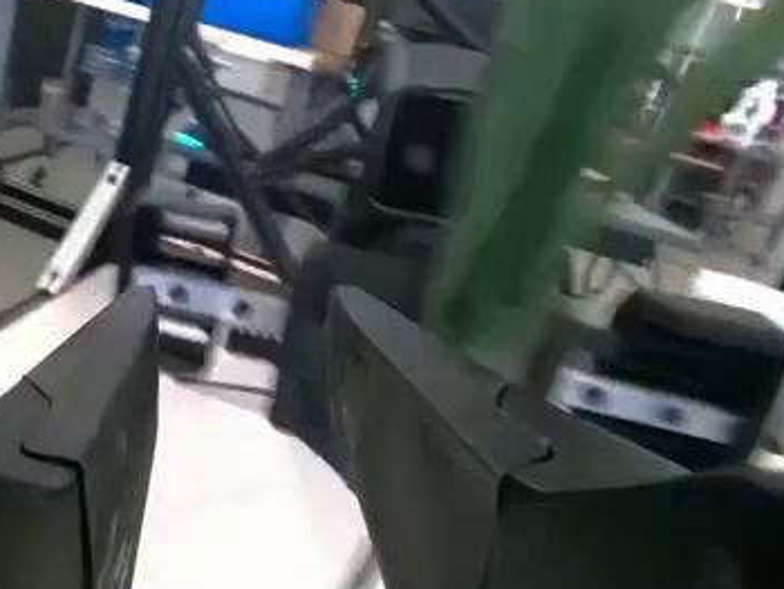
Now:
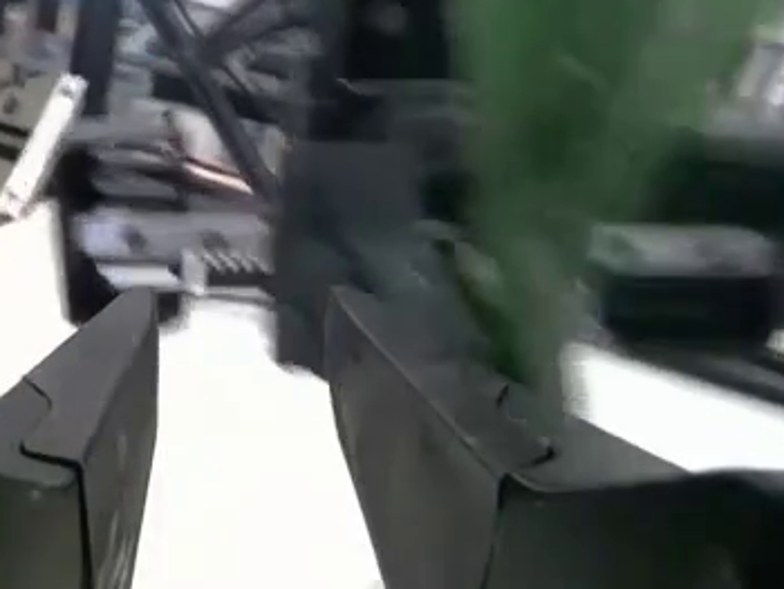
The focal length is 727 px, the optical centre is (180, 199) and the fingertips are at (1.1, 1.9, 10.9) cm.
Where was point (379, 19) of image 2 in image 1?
[412, 159]
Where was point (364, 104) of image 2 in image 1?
[388, 221]
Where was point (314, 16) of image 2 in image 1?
[362, 150]
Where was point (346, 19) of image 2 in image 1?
[383, 153]
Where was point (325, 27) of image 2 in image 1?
[369, 158]
